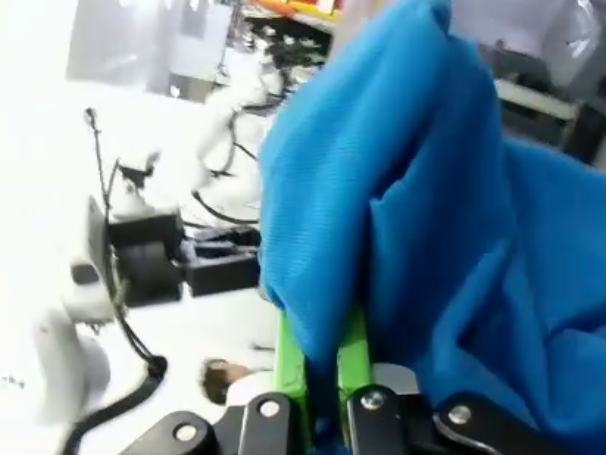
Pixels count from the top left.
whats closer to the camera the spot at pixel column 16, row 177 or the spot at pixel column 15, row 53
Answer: the spot at pixel column 16, row 177
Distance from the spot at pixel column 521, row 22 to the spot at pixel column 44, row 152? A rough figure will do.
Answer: approximately 2.2 m
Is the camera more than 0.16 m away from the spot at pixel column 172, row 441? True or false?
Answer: false
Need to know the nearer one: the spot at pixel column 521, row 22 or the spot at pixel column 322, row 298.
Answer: the spot at pixel column 322, row 298
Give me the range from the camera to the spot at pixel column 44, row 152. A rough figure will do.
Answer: approximately 2.0 m
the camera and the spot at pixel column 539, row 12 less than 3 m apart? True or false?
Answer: true
